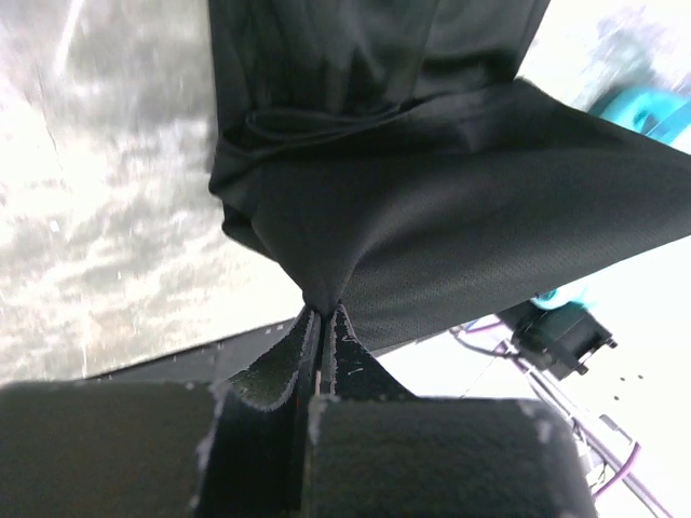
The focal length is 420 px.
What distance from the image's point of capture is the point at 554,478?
0.029 meters

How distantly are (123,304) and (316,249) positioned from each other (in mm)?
144

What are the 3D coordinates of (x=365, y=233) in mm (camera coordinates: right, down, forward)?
(8, -11, 160)

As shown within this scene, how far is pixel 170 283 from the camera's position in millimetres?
246

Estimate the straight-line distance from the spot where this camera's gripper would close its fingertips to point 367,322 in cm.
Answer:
1.9

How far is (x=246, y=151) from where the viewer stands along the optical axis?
0.654 ft

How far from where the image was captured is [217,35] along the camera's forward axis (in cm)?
17.0

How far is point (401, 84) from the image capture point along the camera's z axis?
0.233 m

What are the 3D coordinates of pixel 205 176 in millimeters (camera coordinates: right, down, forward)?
(-69, -43, 212)

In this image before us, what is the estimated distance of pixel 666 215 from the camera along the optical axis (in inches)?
7.74

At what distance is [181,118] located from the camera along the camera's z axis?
0.607 ft

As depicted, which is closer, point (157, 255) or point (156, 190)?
point (156, 190)

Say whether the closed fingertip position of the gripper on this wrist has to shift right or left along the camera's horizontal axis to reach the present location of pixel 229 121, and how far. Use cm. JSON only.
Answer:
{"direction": "left", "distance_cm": 4.8}

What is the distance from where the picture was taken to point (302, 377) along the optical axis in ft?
0.271

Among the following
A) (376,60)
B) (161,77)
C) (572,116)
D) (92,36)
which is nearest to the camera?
(92,36)

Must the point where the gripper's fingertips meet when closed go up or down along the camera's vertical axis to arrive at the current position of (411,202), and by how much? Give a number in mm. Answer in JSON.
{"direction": "up", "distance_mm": 43}

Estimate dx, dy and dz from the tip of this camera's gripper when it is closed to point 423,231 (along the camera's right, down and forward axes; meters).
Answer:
(0.038, -0.030, 0.023)

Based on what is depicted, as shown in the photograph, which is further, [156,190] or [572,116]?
[572,116]

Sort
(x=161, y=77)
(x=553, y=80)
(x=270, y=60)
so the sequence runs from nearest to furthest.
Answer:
(x=161, y=77) → (x=270, y=60) → (x=553, y=80)

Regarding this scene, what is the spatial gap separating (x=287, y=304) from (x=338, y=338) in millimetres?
231

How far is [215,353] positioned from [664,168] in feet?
0.981

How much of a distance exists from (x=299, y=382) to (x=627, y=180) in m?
0.196

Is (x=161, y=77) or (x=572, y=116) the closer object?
(x=161, y=77)

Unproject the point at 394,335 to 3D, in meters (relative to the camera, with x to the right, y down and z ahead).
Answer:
(0.020, 0.029, 0.168)

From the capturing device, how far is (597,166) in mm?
205

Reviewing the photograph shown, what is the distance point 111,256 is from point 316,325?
14.4 cm

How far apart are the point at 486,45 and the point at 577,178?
0.357ft
